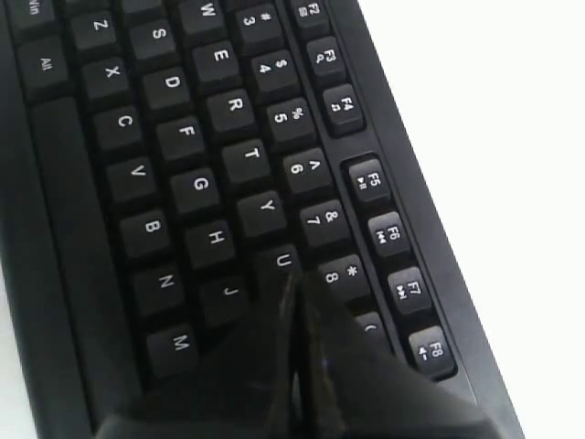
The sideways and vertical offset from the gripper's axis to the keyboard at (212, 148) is 2.8 centimetres left and 3.6 centimetres up.
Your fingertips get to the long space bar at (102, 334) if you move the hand 6.0 centimetres left, 1.5 centimetres down and 1.8 centimetres forward.
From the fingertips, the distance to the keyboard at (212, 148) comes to 7.0 centimetres.
